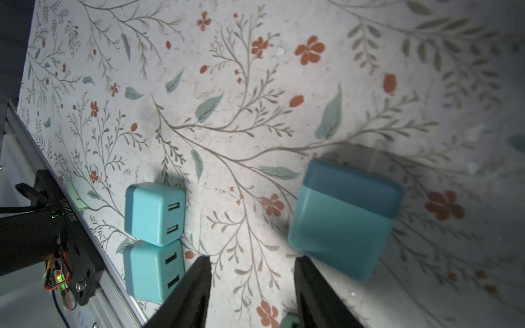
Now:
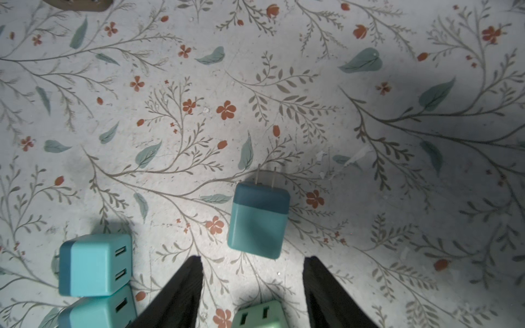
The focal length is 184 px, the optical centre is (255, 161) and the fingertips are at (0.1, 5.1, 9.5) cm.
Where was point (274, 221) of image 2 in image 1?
[366, 223]
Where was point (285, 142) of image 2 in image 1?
[403, 103]
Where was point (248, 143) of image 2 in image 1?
[336, 100]
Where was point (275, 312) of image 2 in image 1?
out of view
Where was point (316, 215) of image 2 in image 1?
[442, 232]
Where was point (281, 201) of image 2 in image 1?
[384, 197]
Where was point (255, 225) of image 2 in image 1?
[331, 222]
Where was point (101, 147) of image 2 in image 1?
[166, 96]
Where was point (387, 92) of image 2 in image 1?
out of view
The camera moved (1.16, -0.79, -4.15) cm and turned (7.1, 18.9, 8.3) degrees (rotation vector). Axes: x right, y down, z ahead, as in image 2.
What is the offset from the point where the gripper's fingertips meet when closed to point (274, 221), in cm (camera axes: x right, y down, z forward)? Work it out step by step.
In image 1: (366, 223)
Lens distortion: small
With the camera's turn undone = (366, 223) rotated by (-7.1, -18.9, -8.3) degrees = (306, 228)
Shift in x = 306 - 274 = 32 px
Pixels from centre = 306 - 255 = 51 px
Depth = (focal length · move right - pixels from centre · move ahead) / shift = (184 · 1.16 - 51 · (-4.15)) / 32 = (213.44 - (-211.65)) / 32 = 425.09 / 32 = 13.3 cm
Right of the camera ≈ 1.3 cm
Down from the camera ≈ 4.0 cm
From the fingertips = (right, down, depth) - fingertips = (1.3, 4.0, 13.3) - (0.1, 5.1, 9.5) = (1.2, -1.1, 3.8) cm
If I closed now, would that point be between the fingertips? no
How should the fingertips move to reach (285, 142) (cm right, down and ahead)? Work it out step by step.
In image 1: (403, 103)
Lens distortion: small
With the camera's turn undone = (403, 103) rotated by (-7.1, -18.9, -8.3) degrees = (313, 122)
Shift in x = 313 - 285 = 28 px
Pixels from centre = 313 - 255 = 58 px
Depth = (focal length · move right - pixels from centre · move ahead) / shift = (184 · 1.16 - 58 · (-4.15)) / 28 = (213.44 - (-240.7)) / 28 = 454.14 / 28 = 16.2 cm
Right of the camera = (x - centre x) · depth / focal length = (285 - 255) · 16.2 / 184 = 2.6 cm
Down from the camera = (y - centre y) · depth / focal length = (142 - 161) · 16.2 / 184 = -1.7 cm
From the fingertips = (right, down, depth) - fingertips = (2.6, -1.7, 16.2) - (0.1, 5.1, 9.5) = (2.5, -6.8, 6.7) cm
If I closed now, would that point be between the fingertips? no
